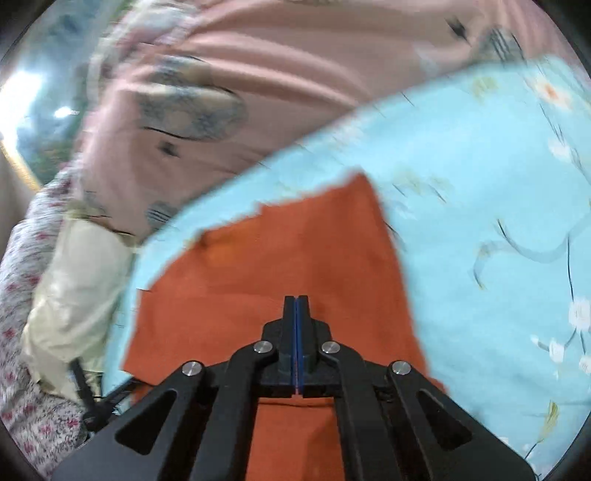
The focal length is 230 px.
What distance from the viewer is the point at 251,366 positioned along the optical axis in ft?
0.216

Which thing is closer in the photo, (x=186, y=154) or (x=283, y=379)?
(x=283, y=379)

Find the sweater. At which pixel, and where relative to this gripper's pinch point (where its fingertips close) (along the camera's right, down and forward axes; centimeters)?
(259,266), offset (-4.3, -0.8, 14.9)

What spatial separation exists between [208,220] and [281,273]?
0.751ft

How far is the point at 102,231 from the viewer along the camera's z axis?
1.779ft

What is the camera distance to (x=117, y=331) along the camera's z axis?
0.460m

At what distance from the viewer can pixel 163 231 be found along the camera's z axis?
1.688 ft

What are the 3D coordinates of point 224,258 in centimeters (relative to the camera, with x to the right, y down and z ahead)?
(-10.3, 2.1, 32.9)

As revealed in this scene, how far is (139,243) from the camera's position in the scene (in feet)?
1.990

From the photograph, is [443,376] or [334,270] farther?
[334,270]

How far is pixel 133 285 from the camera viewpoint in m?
0.517

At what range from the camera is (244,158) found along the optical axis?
0.391m

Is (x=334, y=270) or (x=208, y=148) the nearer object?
(x=334, y=270)

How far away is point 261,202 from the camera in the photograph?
1.159 ft

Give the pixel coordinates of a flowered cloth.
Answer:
(22,296)

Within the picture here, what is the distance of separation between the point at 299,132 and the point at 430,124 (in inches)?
8.24

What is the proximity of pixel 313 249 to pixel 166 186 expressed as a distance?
15.39 inches

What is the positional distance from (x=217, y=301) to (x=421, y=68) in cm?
45.9

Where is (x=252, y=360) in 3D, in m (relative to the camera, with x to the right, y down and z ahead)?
(-0.014, 0.039, 0.069)
